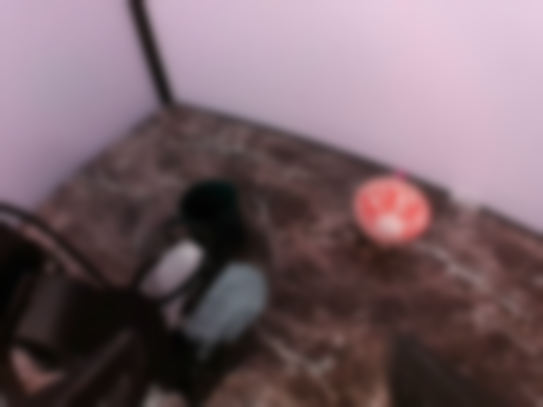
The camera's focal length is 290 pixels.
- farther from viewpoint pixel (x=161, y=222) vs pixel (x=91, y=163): pixel (x=91, y=163)
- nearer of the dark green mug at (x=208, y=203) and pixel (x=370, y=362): pixel (x=370, y=362)
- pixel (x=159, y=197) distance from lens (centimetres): 54.1
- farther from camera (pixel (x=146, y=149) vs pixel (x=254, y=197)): pixel (x=146, y=149)
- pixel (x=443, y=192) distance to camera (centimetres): 48.8
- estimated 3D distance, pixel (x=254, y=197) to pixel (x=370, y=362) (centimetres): 32.6
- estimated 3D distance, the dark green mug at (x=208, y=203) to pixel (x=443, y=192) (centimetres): 43.4
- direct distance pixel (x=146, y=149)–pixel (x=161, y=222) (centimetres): 25.7
